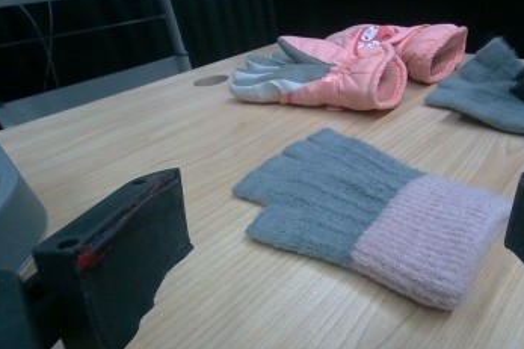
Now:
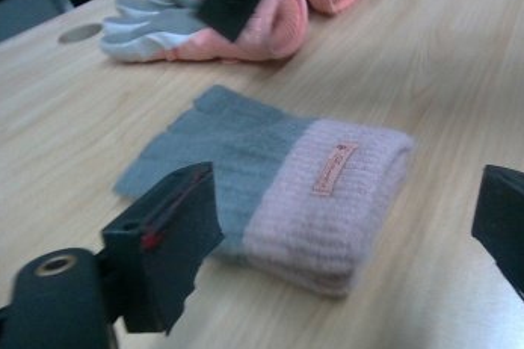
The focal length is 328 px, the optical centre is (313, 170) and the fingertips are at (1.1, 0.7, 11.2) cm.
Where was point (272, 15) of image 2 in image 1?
[381, 73]
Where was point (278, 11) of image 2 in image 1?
[384, 72]
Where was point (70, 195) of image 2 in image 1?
[191, 188]
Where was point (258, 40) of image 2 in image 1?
[366, 90]
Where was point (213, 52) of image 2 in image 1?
[322, 99]
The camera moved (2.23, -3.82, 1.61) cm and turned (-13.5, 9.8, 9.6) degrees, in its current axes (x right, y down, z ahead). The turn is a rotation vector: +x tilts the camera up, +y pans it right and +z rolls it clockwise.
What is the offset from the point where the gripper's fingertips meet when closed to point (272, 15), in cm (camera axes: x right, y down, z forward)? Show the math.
Match in image 1: (381, 73)
Lens distortion: small
With the camera's turn undone = (381, 73) rotated by (13.5, -9.8, -9.6) degrees = (303, -23)
Parallax in y = -23 - 15 = -38 px
Pixels from centre = -23 - 170 = -193 px
Depth = (focal length · move down - pixels from centre · move ahead) / parallax = (328 · (-3.82) - (-193) · 1.61) / (-38) = (-1252.96 - (-310.73)) / (-38) = -942.23 / (-38) = 24.8 cm
Right of the camera = (x - centre x) · depth / focal length = (272 - 313) · 24.8 / 328 = -3.1 cm
Down from the camera = (y - centre y) · depth / focal length = (15 - 170) · 24.8 / 328 = -11.7 cm
Offset = (right, down, depth) - fingertips = (-3.1, -11.7, 24.8) - (1.1, 0.7, 11.2) = (-4.2, -12.4, 13.6) cm
Between the fingers? no
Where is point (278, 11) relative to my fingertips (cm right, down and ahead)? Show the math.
Match in image 1: (384, 72)
Lens distortion: small
With the camera's turn undone = (384, 72) rotated by (13.5, -9.8, -9.6) degrees = (306, -24)
Parallax in y = -24 - 11 = -35 px
Pixels from centre = -24 - 170 = -194 px
Depth = (focal length · move down - pixels from centre · move ahead) / parallax = (328 · (-3.82) - (-194) · 1.61) / (-35) = (-1252.96 - (-312.34)) / (-35) = -940.62 / (-35) = 26.9 cm
Right of the camera = (x - centre x) · depth / focal length = (278 - 313) · 26.9 / 328 = -2.9 cm
Down from the camera = (y - centre y) · depth / focal length = (11 - 170) · 26.9 / 328 = -13.0 cm
Offset = (right, down, depth) - fingertips = (-2.9, -13.0, 26.9) - (1.1, 0.7, 11.2) = (-4.0, -13.7, 15.7) cm
Between the fingers? no
